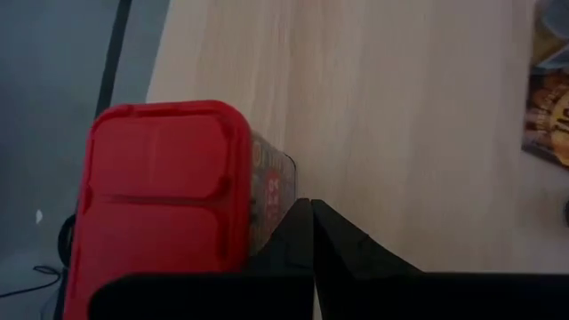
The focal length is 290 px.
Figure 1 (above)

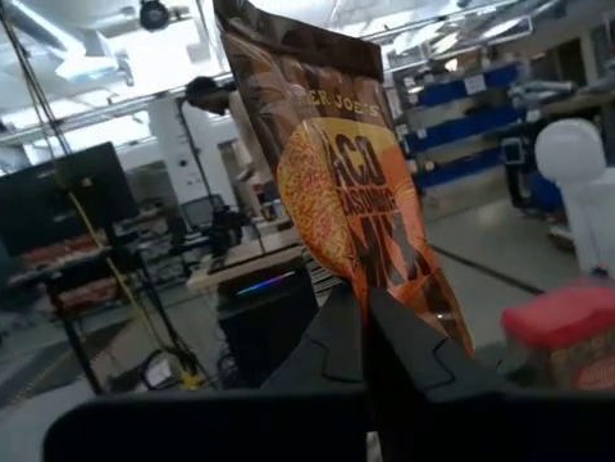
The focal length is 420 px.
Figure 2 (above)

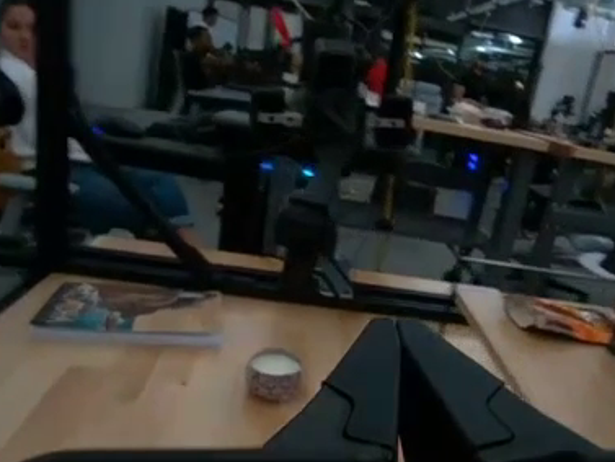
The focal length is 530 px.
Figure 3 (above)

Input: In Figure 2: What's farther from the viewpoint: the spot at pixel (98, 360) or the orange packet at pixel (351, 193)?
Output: spot at pixel (98, 360)
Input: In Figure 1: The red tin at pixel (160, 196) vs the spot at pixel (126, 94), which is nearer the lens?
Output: red tin at pixel (160, 196)
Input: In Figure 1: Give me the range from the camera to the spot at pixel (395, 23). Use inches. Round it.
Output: 6
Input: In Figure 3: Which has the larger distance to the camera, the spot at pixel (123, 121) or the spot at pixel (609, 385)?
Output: spot at pixel (123, 121)
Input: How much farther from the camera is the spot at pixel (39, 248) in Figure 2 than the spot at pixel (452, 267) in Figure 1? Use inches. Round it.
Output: 84
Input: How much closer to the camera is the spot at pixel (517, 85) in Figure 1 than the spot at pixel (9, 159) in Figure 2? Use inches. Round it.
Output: 182
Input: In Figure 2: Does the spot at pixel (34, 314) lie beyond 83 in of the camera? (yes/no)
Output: yes
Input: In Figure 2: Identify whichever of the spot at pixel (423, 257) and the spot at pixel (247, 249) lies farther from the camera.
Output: spot at pixel (247, 249)
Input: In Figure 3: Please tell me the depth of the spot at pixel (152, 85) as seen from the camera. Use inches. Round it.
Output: 212
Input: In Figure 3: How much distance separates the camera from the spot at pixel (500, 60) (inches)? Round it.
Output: 200
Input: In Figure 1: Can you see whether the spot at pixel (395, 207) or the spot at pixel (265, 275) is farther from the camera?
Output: spot at pixel (395, 207)
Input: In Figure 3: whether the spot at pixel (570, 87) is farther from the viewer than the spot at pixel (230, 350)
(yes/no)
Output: yes
